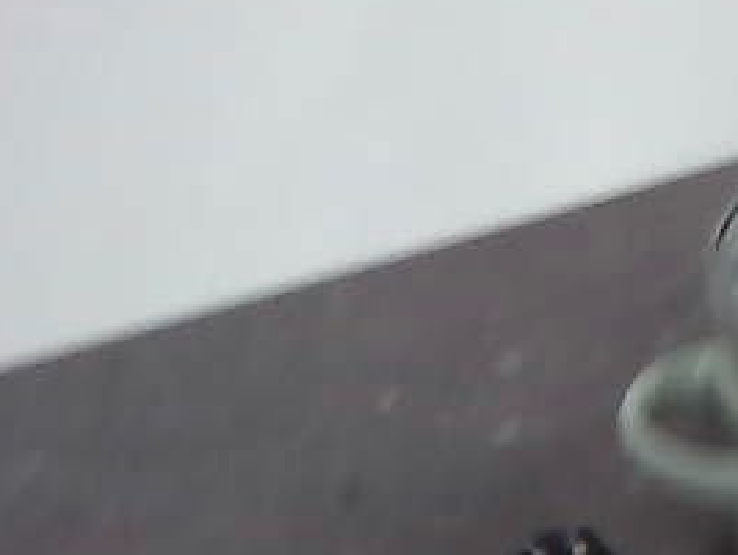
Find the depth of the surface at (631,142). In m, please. 0.857m
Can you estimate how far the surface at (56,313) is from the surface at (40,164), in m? 0.097m
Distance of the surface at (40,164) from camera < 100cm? yes
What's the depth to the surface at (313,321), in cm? 77.7cm
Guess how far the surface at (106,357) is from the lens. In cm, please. 81.1cm
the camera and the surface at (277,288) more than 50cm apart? yes
